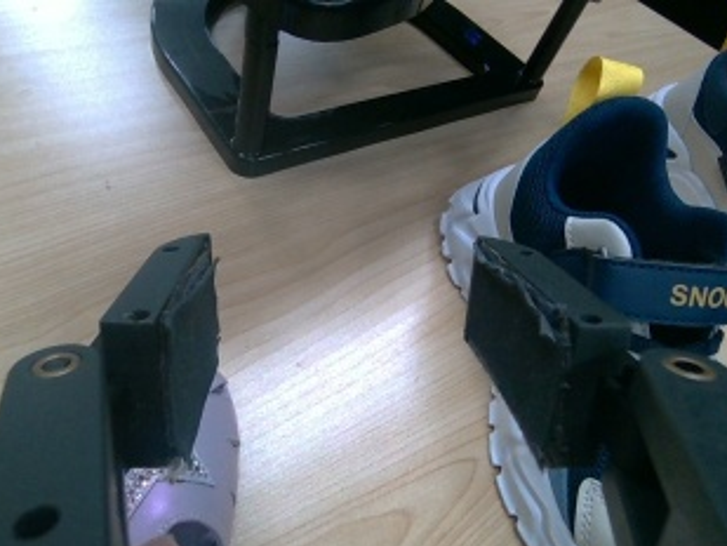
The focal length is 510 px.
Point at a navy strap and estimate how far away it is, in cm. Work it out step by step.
Position in the image: (664, 293)
Edges: (648, 320), (653, 262)
Size in pixels = √((653 - 648)² + (320 - 262)²) = 58 px
Real size ≈ 2.0 cm
Depth = focal length × real size / size in pixels = 510 × 2.0 / 58 = 17.6 cm
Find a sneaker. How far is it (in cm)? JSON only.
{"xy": [627, 257], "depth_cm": 17.1}
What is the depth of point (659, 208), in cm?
22.0
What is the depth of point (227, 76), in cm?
32.3
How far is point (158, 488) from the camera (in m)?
0.141
